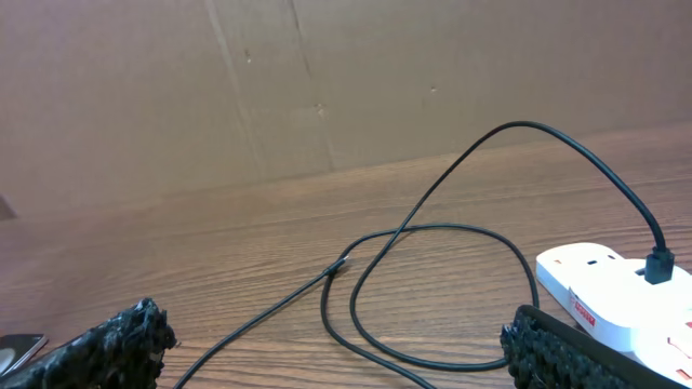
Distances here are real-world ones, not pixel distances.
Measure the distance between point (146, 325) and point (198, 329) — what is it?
31.6 centimetres

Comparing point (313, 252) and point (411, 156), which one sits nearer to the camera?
point (313, 252)

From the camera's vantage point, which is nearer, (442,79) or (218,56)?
(442,79)

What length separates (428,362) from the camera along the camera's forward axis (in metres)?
0.268

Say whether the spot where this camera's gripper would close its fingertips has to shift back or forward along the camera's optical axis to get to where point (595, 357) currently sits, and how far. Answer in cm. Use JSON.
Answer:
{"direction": "back", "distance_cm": 2.9}

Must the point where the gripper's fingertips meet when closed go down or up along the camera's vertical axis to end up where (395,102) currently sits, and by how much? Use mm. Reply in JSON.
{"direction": "up", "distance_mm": 185}

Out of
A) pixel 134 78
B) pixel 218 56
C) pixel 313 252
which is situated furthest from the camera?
pixel 134 78

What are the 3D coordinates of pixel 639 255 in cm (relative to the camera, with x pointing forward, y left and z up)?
(31.4, -26.8, -5.7)

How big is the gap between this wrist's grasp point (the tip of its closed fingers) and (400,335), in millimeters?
226

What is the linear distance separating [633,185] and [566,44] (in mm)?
226

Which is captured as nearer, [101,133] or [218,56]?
[218,56]

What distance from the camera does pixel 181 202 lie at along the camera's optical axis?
692mm

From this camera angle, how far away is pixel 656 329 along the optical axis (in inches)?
8.35

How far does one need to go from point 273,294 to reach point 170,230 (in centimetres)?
29.9

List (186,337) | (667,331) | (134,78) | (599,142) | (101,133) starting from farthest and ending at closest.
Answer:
(101,133)
(134,78)
(599,142)
(186,337)
(667,331)

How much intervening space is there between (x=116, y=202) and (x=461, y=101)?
2.455 feet

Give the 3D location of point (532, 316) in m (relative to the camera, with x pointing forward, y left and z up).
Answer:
(0.086, -0.047, -0.031)

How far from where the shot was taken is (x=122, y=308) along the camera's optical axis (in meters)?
0.426

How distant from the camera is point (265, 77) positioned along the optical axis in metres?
0.598

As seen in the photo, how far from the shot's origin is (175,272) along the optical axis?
1.532ft

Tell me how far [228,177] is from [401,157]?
13.45 inches

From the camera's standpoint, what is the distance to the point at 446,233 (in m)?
0.408

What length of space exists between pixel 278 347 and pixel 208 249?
23.9cm

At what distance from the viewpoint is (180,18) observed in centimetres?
57.9

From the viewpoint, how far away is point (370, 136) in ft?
2.008

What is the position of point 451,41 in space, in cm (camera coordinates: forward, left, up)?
(52.4, -16.3, 22.7)

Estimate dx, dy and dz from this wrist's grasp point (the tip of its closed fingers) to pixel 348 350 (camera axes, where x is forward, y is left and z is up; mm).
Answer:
(202, -5, -99)
